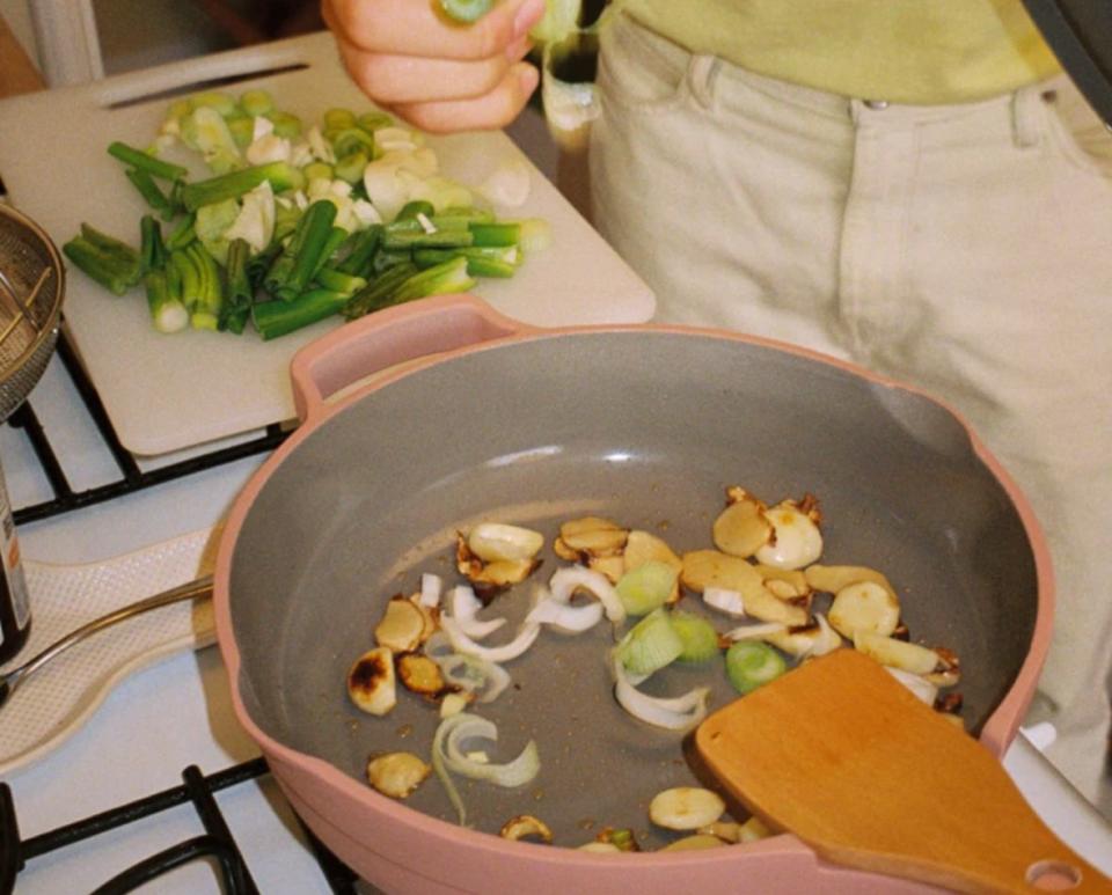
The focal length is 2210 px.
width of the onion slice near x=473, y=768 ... 3.0 cm
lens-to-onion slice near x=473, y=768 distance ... 61.0 cm
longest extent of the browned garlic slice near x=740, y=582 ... 4.2 cm
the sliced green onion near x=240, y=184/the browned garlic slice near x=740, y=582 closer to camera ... the browned garlic slice
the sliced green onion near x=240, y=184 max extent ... 4.8 cm
